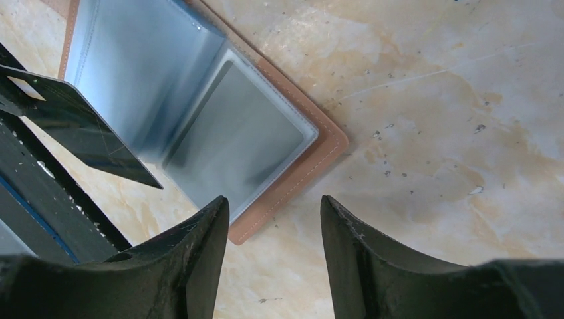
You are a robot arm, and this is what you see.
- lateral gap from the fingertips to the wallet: left: 3.4 cm
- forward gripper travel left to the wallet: 3.5 cm
